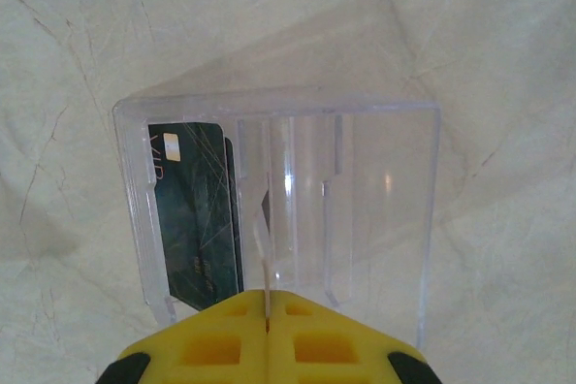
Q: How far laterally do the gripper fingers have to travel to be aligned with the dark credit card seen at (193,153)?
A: Roughly 27 millimetres left for the dark credit card seen at (193,153).
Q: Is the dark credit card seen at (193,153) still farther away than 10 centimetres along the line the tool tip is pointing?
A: No
